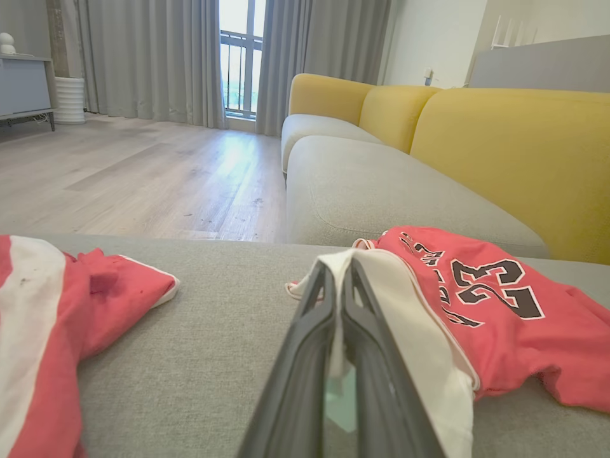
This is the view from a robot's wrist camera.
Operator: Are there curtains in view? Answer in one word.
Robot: Yes
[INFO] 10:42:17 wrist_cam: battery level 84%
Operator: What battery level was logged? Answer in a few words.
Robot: 84%
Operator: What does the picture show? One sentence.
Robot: A gripper holds part of a red and white garment on a grey surface, with a yellow and grey sofa, a pale wooden floor and grey curtains behind it.
Operator: Is the wooden floor seen at [121, 172] at a shallower depth than the yellow backrest seen at [565, 165]? Format: JSON
Robot: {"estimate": false}
